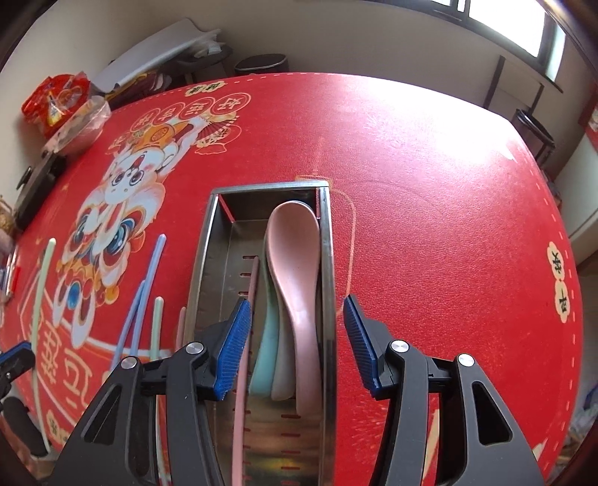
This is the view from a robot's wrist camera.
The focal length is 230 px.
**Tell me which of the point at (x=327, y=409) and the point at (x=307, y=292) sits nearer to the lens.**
the point at (x=327, y=409)

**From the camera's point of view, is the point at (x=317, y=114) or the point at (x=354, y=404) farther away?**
the point at (x=317, y=114)

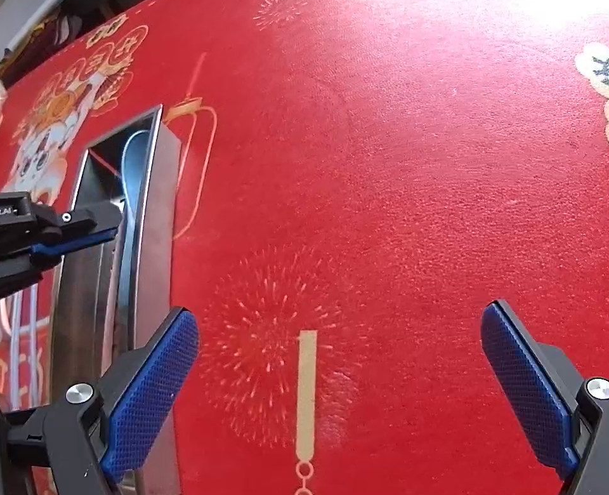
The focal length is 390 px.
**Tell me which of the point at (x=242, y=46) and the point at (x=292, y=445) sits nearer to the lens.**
the point at (x=292, y=445)

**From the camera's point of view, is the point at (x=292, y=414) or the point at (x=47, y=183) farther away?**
the point at (x=47, y=183)

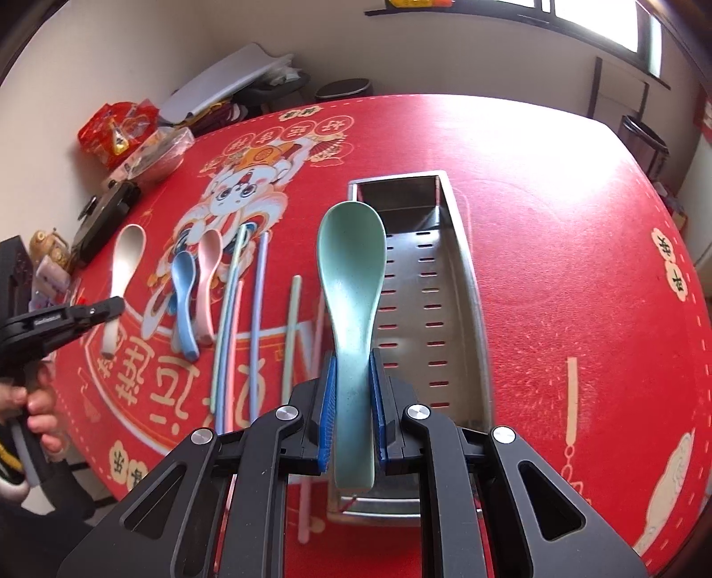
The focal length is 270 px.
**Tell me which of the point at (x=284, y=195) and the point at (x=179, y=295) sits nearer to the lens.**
the point at (x=179, y=295)

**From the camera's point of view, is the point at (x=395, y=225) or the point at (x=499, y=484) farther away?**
the point at (x=395, y=225)

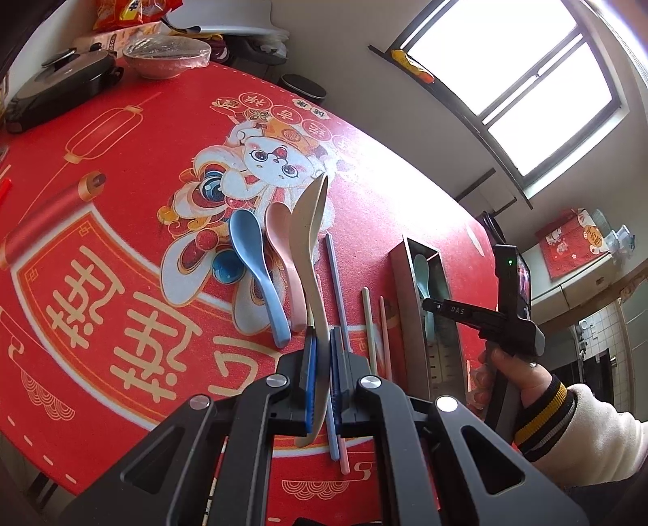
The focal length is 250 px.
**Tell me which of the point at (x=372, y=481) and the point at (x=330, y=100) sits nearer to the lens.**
the point at (x=372, y=481)

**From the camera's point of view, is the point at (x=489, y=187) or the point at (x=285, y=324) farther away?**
the point at (x=489, y=187)

